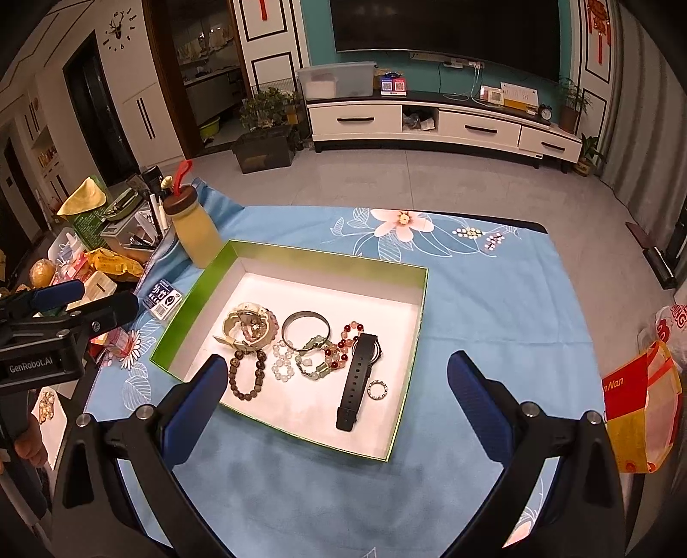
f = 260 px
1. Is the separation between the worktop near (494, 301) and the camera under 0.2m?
No.
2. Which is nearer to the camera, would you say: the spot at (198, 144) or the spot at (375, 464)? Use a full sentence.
Depth-wise, of the spot at (198, 144) and the spot at (375, 464), the nearer is the spot at (375, 464).
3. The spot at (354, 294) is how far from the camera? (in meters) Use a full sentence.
The distance between the lens and the spot at (354, 294) is 0.356m.
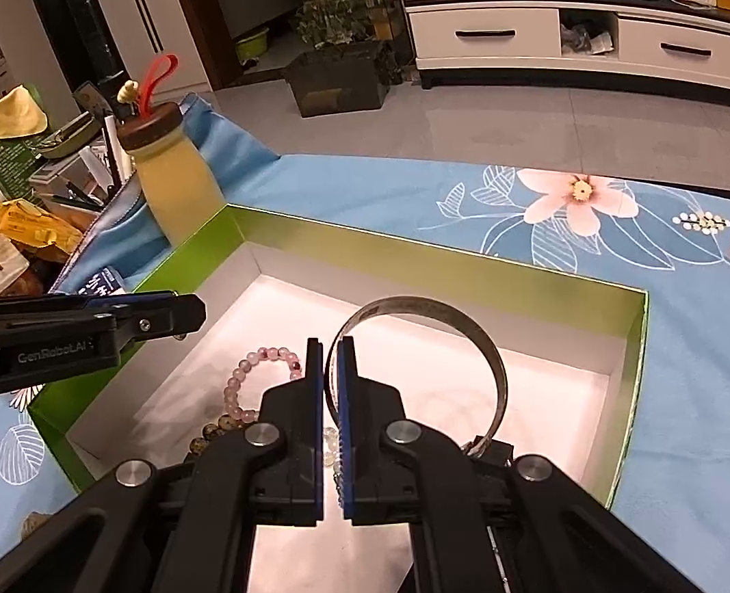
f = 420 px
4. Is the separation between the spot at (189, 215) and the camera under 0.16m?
No.
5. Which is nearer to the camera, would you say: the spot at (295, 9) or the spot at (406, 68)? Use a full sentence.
Depth-wise, of the spot at (295, 9) and the spot at (406, 68), the nearer is the spot at (406, 68).
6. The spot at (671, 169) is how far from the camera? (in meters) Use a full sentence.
The distance between the lens and the spot at (671, 169) is 0.990m.
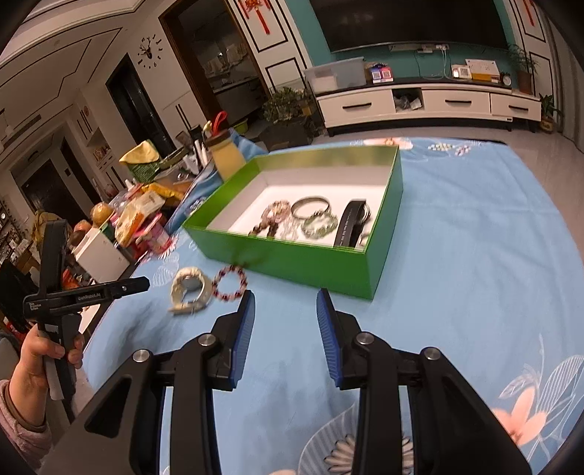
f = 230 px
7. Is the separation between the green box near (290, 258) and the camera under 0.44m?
Yes.
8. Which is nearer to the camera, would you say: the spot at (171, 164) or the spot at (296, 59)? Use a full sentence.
Depth-wise, of the spot at (171, 164) and the spot at (296, 59), the nearer is the spot at (171, 164).
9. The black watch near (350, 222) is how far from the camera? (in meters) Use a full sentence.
The distance between the lens and the black watch near (350, 222) is 0.264m.
